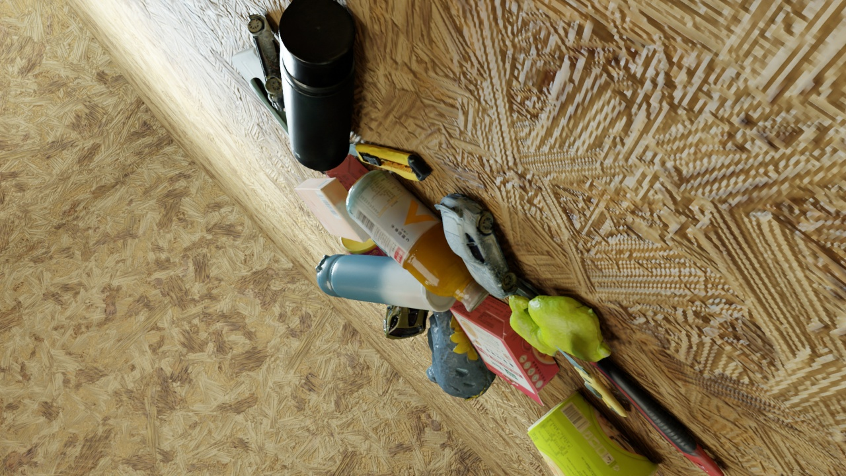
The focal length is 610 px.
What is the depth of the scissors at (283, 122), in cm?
79.3
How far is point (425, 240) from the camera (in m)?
0.638
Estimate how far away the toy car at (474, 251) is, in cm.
58.2
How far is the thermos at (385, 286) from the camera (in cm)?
79.6
